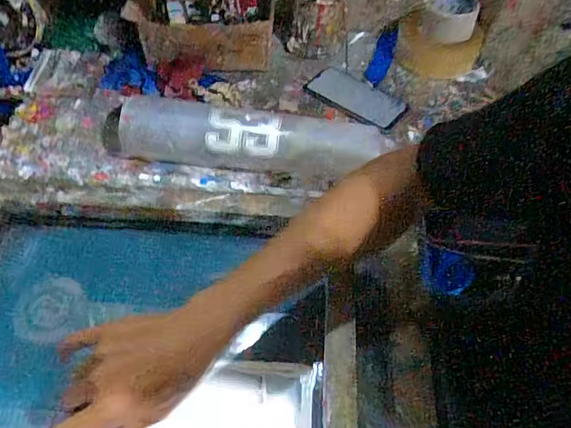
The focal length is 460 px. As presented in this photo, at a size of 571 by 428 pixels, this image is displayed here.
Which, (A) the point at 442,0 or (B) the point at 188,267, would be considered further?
(A) the point at 442,0

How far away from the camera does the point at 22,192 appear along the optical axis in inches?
21.76

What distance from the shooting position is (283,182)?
24.99 inches

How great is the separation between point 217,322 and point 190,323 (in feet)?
0.07

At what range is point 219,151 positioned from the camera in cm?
60.6

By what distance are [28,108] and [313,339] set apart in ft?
1.79

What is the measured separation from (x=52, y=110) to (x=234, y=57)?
0.943ft

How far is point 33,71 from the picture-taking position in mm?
724

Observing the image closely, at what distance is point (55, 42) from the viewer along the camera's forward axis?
770 mm

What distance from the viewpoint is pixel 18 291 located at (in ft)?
1.68

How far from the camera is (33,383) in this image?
0.47m

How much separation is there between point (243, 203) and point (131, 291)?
16.5 cm

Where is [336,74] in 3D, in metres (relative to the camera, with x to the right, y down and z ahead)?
(0.084, -0.229, 0.758)

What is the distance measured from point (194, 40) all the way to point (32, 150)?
11.06 inches

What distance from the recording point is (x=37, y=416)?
45.0 centimetres

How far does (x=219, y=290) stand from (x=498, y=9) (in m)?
0.69

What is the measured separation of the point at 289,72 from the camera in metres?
0.77

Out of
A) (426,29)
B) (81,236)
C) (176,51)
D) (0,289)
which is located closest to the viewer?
(0,289)

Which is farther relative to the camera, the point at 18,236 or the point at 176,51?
the point at 176,51

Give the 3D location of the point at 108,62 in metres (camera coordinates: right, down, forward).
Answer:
(-0.278, -0.239, 0.730)

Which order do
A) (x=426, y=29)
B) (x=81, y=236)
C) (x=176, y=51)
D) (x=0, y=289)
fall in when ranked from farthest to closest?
1. (x=426, y=29)
2. (x=176, y=51)
3. (x=81, y=236)
4. (x=0, y=289)

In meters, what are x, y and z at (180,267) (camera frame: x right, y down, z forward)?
(-0.125, 0.064, 0.555)
